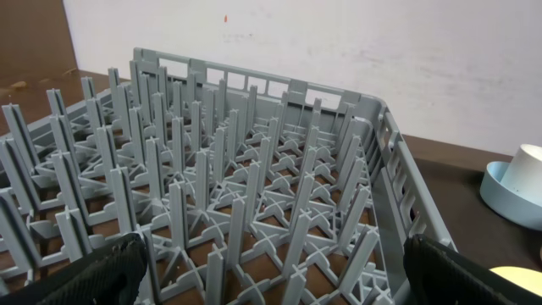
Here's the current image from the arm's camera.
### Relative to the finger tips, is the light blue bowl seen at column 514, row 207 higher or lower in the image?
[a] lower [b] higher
[b] higher

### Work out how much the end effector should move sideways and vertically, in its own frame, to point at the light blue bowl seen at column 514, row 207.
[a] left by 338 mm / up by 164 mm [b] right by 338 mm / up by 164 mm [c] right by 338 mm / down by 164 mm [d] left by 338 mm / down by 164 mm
[c] right by 338 mm / down by 164 mm

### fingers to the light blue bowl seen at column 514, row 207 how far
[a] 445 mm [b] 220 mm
[a] 445 mm

